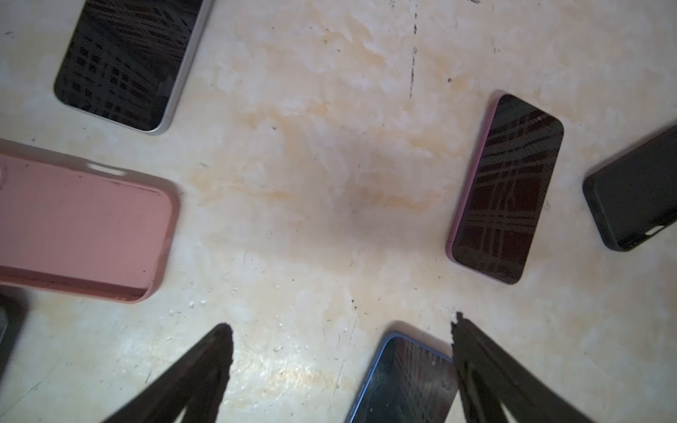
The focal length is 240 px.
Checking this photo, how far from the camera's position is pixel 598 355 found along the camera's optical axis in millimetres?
221

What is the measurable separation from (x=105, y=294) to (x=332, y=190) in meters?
0.17

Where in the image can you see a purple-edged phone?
(507, 190)

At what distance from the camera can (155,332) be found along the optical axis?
6.51 inches

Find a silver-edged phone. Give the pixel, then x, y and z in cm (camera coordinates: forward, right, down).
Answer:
(128,62), at (16.3, -14.9, -9.4)

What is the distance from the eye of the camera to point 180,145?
0.17 metres

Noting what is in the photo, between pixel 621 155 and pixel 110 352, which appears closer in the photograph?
pixel 110 352

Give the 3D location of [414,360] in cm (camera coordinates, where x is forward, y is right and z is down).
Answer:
(18.1, 5.5, 11.0)

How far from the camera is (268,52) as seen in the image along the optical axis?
0.610ft

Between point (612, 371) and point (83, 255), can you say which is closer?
point (83, 255)

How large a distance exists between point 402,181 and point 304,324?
0.13m

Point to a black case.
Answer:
(637,190)

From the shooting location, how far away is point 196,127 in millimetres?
176

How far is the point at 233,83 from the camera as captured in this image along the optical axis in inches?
7.12

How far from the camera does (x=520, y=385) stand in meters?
0.06

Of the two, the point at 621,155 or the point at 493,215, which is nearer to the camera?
the point at 493,215

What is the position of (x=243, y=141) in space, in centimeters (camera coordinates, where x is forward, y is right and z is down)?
(18.0, -7.6, -4.6)

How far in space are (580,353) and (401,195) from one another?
21.8cm

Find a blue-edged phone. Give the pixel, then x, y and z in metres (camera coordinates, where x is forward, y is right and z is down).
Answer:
(406, 381), at (0.180, 0.048, 0.124)

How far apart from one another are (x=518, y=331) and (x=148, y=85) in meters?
0.35

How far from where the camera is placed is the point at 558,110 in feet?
0.75
